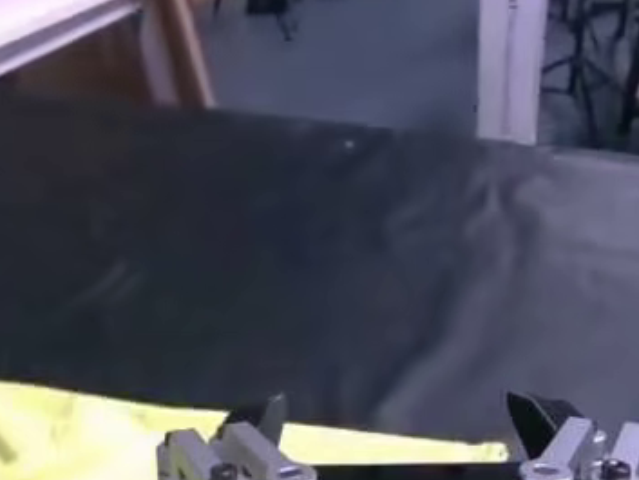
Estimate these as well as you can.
**Question:** Note to self: check how much farther point 390,76 is from the camera than point 467,401. Use centimeters. Format: JSON
**Answer:** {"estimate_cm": 241.8}

**Question:** Please report the distance between the lens and point 466,350. Use centimeters. Format: JSON
**Answer:** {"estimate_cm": 32.2}

**Question:** Estimate the camera's range to point 391,334. Use centimeters. Format: JSON
**Answer:** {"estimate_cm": 33.9}

**Question:** how about point 467,57, is it farther than 400cm from the camera
Format: JSON
**Answer:** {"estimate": false}

**Question:** Give an estimate of the distance between point 391,334 and point 562,78. Use centimeters. Format: JSON
**Answer:** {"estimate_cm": 243.3}

